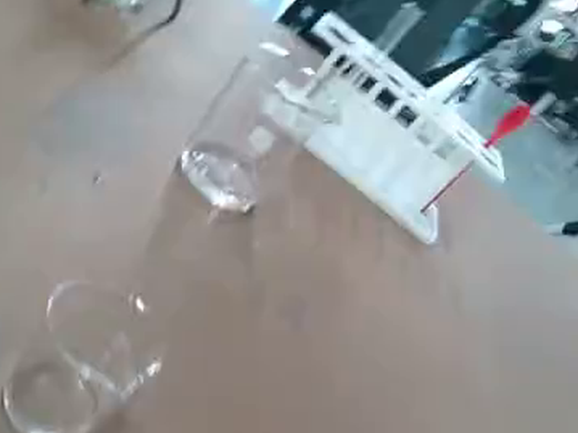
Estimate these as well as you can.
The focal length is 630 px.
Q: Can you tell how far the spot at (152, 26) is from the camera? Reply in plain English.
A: Roughly 61.5 centimeters.
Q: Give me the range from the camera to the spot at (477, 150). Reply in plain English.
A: Somewhere near 60.9 centimeters.
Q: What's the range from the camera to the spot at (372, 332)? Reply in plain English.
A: Its depth is about 46.4 centimeters.
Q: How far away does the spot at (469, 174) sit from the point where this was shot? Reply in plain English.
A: About 91.9 centimeters from the camera.
